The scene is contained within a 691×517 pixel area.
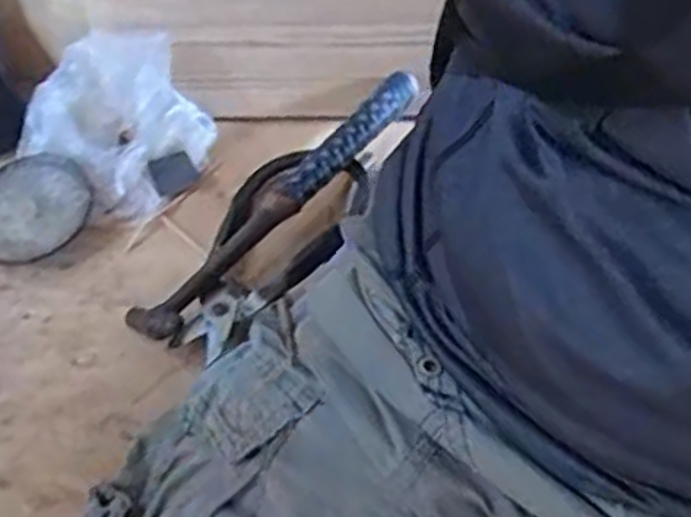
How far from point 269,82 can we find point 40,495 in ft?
1.244

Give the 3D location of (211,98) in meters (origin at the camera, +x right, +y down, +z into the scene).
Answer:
(-0.112, -0.133, 0.695)

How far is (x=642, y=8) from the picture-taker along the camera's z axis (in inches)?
9.29

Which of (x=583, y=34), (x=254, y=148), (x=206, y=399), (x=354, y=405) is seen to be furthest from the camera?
(x=254, y=148)

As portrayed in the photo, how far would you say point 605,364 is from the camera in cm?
29.2

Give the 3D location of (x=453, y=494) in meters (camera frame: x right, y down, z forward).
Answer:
(0.050, 0.110, 0.383)

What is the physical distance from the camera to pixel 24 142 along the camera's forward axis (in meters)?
0.632

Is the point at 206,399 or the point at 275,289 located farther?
the point at 275,289

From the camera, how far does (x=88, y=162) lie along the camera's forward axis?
63.3cm

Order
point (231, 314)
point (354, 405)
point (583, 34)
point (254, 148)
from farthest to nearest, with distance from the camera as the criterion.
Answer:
point (254, 148) > point (231, 314) > point (354, 405) > point (583, 34)

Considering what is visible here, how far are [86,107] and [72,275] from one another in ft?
0.437

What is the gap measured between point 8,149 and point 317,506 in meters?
0.439

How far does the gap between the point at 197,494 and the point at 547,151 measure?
0.764 feet

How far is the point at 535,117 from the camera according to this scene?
1.006 ft

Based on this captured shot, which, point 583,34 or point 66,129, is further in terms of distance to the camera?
point 66,129

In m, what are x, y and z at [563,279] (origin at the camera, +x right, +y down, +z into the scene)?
(0.076, 0.008, 0.295)

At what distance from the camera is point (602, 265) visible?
289 millimetres

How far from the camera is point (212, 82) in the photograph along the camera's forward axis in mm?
689

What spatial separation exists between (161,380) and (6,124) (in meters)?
0.279

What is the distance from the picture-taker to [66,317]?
56.2cm

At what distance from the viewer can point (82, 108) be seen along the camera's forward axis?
0.625m

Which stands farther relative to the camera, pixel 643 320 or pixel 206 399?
pixel 206 399

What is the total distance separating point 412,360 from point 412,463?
0.048 metres
